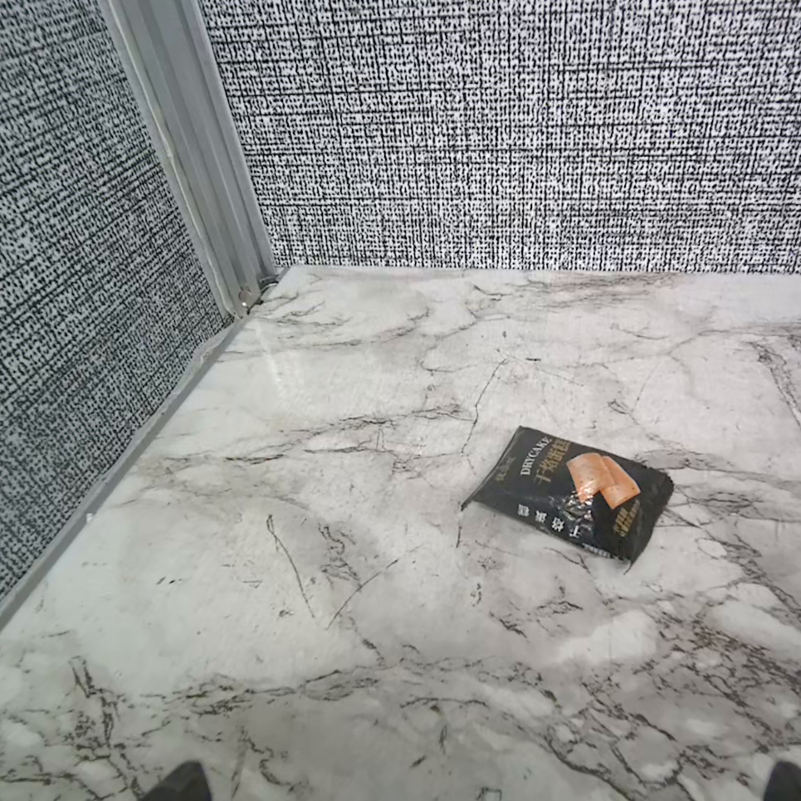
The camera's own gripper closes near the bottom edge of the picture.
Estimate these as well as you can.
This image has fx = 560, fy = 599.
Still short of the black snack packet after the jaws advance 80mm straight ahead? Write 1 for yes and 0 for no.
1

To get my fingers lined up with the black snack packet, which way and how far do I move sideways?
38mm to the right

